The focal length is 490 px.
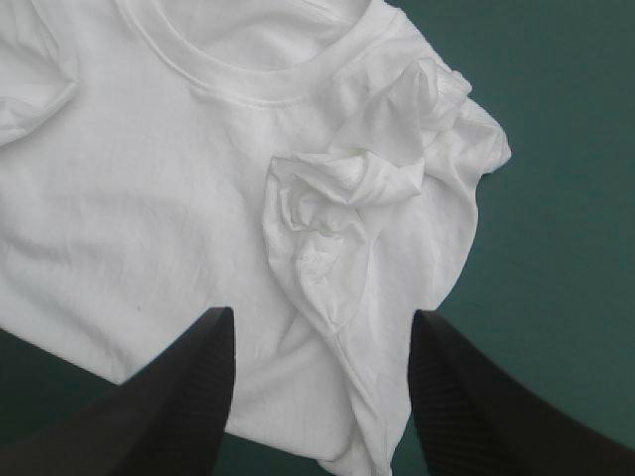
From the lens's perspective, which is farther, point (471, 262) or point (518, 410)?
point (471, 262)

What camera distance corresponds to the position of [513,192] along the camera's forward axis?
0.318 m

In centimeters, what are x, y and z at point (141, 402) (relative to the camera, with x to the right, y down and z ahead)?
(-2.7, 2.9, 7.7)

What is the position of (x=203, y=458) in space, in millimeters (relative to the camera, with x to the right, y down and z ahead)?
(-22, 48, 97)

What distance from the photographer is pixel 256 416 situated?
12.43 inches

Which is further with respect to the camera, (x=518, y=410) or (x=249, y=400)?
(x=249, y=400)

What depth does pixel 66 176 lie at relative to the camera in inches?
13.37

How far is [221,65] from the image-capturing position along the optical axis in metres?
0.335

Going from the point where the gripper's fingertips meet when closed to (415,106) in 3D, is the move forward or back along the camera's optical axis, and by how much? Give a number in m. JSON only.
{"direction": "forward", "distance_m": 0.164}

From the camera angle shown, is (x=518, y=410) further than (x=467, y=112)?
No

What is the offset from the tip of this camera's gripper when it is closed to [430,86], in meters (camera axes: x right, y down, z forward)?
(0.063, -0.105, 0.156)

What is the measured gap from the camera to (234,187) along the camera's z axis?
0.331 m

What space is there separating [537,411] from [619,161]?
291mm

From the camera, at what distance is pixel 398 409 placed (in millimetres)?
311

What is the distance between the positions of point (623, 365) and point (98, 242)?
1.136ft

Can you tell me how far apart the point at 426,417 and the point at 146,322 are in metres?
0.262

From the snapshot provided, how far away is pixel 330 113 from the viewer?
0.326 metres

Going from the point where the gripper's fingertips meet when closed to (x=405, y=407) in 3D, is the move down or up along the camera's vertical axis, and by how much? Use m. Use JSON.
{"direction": "down", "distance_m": 0.089}

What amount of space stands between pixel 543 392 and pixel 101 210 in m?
0.310

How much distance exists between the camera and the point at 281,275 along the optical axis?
1.059 ft

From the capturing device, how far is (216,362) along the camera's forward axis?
4.04 inches

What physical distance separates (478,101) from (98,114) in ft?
0.845

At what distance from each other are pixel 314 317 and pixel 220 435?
0.209 m

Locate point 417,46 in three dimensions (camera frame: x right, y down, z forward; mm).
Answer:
(66, -110, 321)

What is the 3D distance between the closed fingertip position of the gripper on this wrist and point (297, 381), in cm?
20.8
